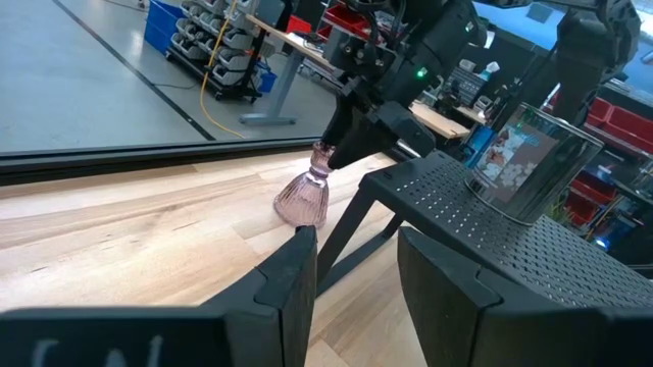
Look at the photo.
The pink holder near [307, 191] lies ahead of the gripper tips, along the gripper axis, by 26.8 cm.
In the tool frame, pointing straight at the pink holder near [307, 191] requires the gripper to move down.
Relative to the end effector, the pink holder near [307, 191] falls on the left.
